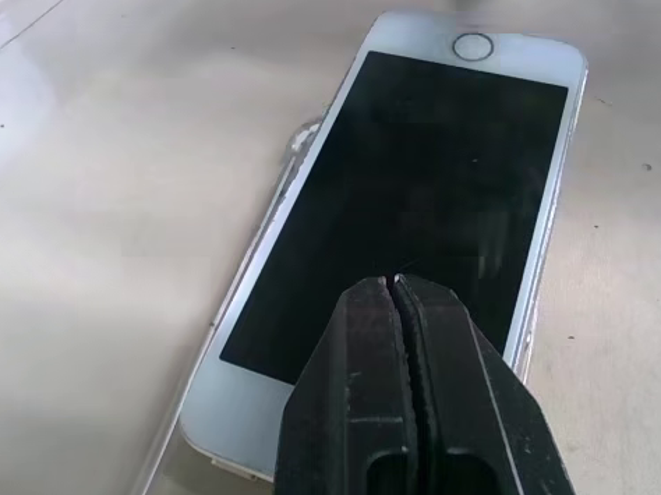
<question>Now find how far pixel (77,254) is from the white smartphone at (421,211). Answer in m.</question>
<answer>The distance is about 0.08 m.</answer>
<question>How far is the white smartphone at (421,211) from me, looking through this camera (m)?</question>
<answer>It's roughly 0.12 m from the lens.</answer>
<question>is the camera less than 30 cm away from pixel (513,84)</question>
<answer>yes</answer>
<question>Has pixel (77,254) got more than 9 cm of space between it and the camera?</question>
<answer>yes</answer>
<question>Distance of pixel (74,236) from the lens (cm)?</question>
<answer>It's about 14 cm away.</answer>
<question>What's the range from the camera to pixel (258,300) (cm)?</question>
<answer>Depth: 11 cm.</answer>
